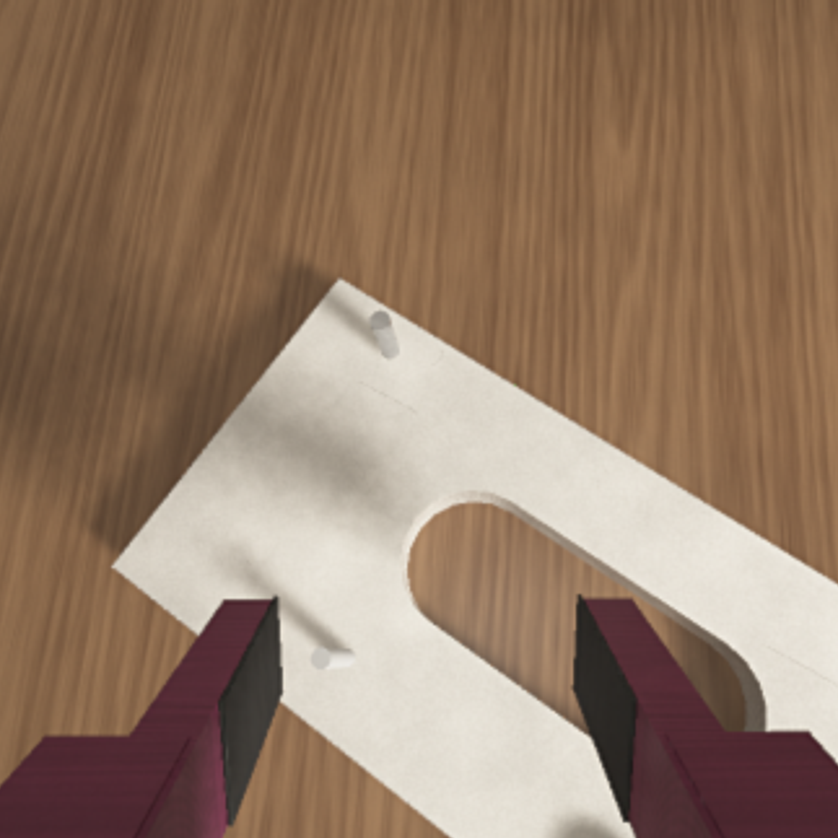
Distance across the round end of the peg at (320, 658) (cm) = 0.5
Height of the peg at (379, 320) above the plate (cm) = 2.1
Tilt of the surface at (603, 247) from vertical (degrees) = 90
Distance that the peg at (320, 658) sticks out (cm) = 3.0
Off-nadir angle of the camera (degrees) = 20
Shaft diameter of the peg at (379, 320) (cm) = 0.6
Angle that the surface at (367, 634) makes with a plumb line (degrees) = 90
